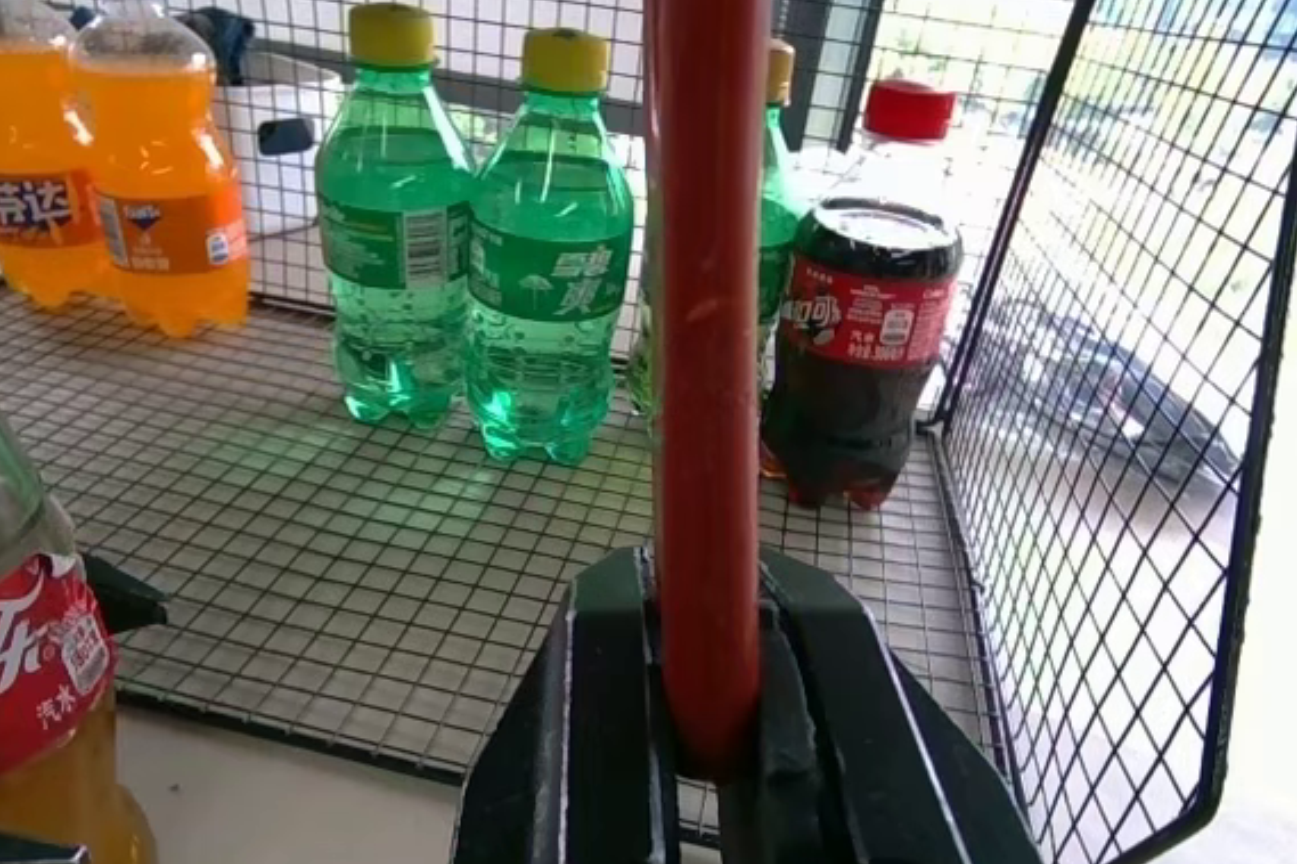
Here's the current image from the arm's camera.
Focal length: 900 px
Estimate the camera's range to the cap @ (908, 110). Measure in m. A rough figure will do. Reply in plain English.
In camera coordinates, the cap @ (908, 110) has a depth of 0.30 metres.
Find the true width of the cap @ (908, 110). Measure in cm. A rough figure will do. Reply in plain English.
The true width of the cap @ (908, 110) is 2 centimetres.
